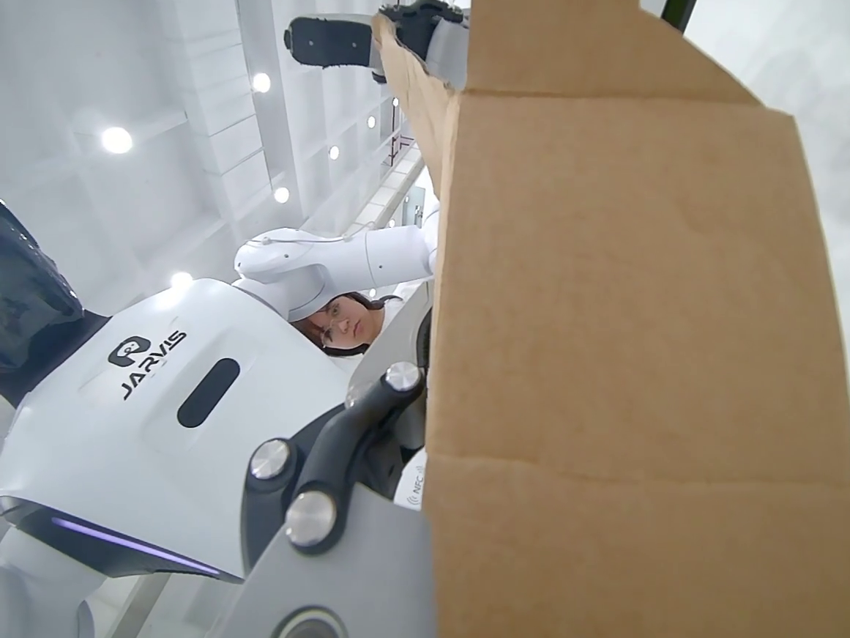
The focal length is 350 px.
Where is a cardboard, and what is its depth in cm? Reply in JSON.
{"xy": [642, 495], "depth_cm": 4.7}
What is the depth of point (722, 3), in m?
0.36
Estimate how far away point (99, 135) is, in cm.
307.2
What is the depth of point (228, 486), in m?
0.29
